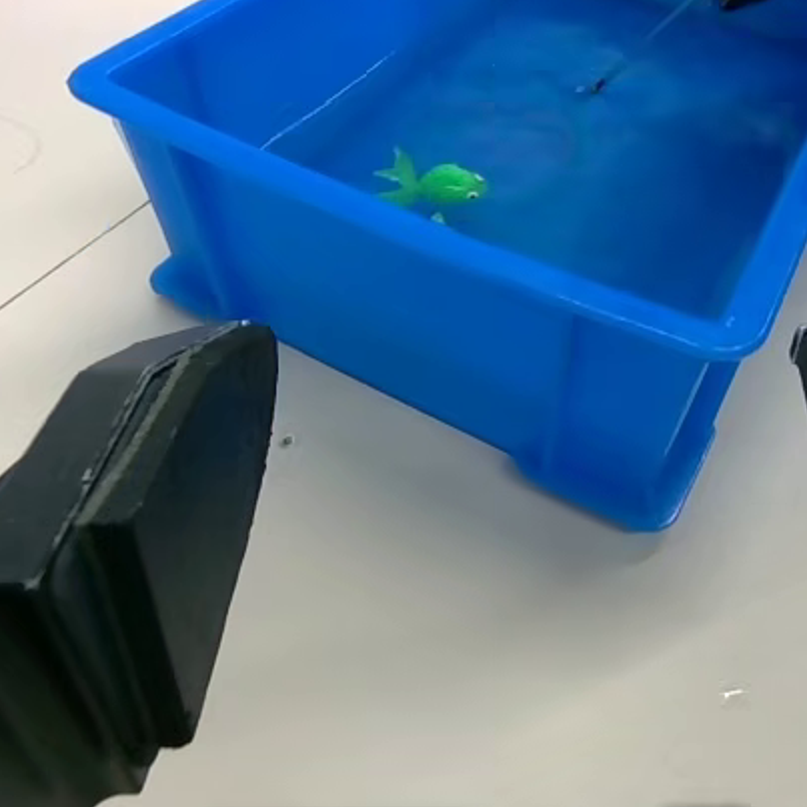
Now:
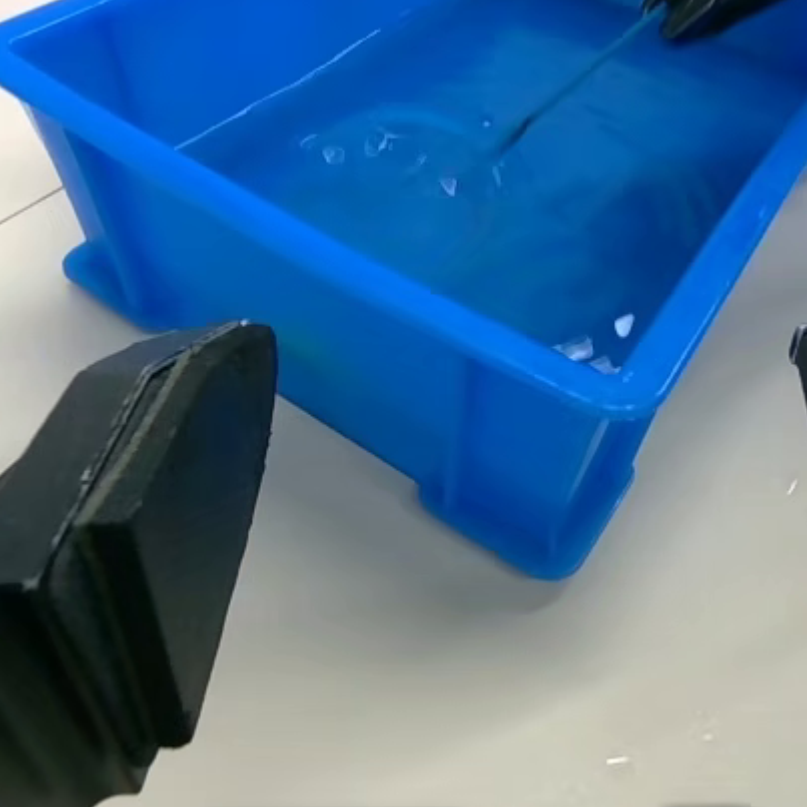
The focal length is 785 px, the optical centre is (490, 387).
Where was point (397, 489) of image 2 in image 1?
[492, 461]
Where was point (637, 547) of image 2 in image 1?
[725, 497]
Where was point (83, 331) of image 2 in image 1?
hidden
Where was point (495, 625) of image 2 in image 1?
[600, 579]
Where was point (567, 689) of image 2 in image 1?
[677, 632]
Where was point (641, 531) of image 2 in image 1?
[727, 482]
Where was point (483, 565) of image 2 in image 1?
[581, 524]
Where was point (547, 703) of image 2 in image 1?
[660, 646]
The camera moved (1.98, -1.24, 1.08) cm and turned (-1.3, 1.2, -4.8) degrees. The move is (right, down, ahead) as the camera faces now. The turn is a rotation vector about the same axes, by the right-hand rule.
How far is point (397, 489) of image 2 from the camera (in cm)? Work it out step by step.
Match in image 1: (492, 461)
Lens distortion: small
Without the rotation = (492, 461) rotated by (1.3, -1.2, 4.8) degrees = (470, 442)
Disparity in x = 470 - 397 = 73 px
Pixels from centre = 470 - 490 = -20 px
Depth = (focal length × move right - pixels from centre × move ahead) / disparity = (785 × 1.98 - (-20) × 1.08) / 73 = (1554.3 - (-21.6)) / 73 = 1575.9 / 73 = 21.6 cm
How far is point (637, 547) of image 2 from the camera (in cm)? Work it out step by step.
Match in image 1: (725, 497)
Lens distortion: small
Without the rotation = (725, 497) rotated by (1.3, -1.2, 4.8) degrees = (697, 497)
Disparity in x = 697 - 637 = 60 px
Pixels from centre = 697 - 490 = 207 px
Depth = (focal length × move right - pixels from centre × move ahead) / disparity = (785 × 1.98 - 207 × 1.08) / 60 = (1554.3 - 223.56) / 60 = 1330.74 / 60 = 22.2 cm
